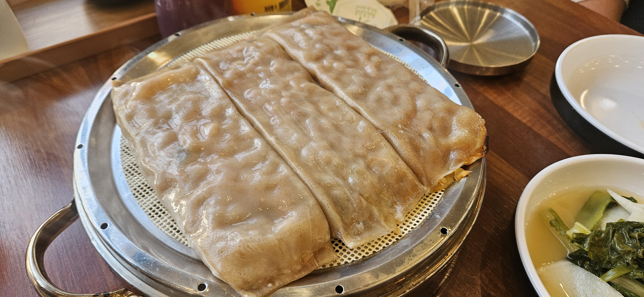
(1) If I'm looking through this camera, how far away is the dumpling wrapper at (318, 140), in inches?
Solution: about 13.5in
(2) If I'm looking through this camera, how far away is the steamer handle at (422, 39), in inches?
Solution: about 19.5in
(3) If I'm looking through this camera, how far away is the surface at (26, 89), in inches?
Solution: about 18.7in
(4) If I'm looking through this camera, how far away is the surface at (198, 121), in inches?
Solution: about 13.9in
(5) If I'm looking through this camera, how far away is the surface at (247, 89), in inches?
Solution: about 15.2in
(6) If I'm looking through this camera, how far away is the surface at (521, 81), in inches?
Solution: about 20.3in
